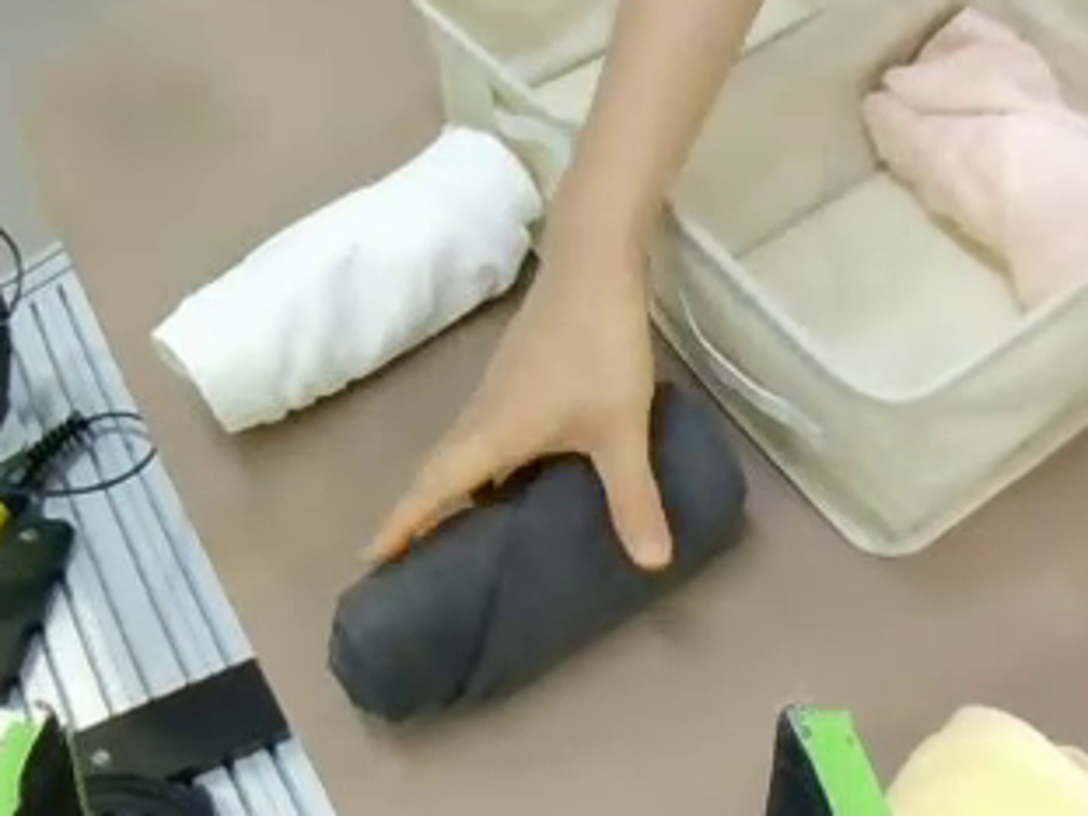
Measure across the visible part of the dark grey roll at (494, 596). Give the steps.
True size ≈ 20.9 cm
Edges: (348, 690), (729, 447)
Size in the image = √((729 − 348)² + (690 − 447)²) = 452 px
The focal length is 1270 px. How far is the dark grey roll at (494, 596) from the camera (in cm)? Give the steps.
Distance = focal length × true size / size in the image = 1270 × 20.9 / 452 = 58.7 cm
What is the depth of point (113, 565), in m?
0.909
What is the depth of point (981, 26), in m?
0.677
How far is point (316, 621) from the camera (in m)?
0.664
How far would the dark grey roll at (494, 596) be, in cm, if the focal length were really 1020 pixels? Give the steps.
Distance = focal length × true size / size in the image = 1020 × 20.9 / 452 = 47.2 cm
